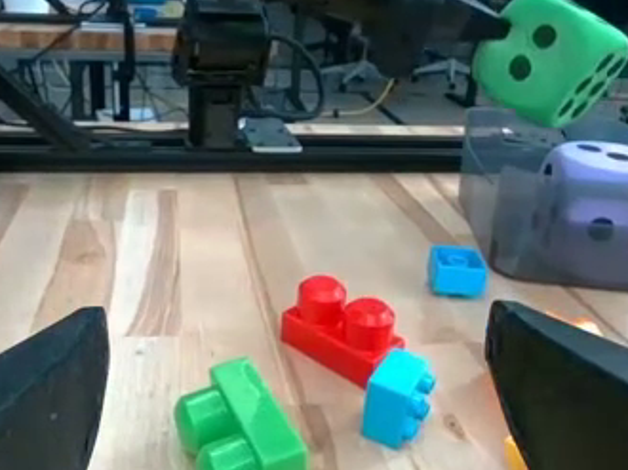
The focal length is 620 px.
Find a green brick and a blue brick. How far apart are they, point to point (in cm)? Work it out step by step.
Green brick: at (238, 434), depth ≈ 25.4 cm
Blue brick: at (398, 387), depth ≈ 27.8 cm
Offset across the image ≈ 7.3 cm
Depth offset = 27.8 - 25.4 = 2.4 cm
Distance = √(offset across the image² + depth offset²) = √(7.3² + 2.4²) = 7.7 cm
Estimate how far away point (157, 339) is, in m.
0.357
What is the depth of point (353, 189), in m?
0.598
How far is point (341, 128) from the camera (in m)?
0.719
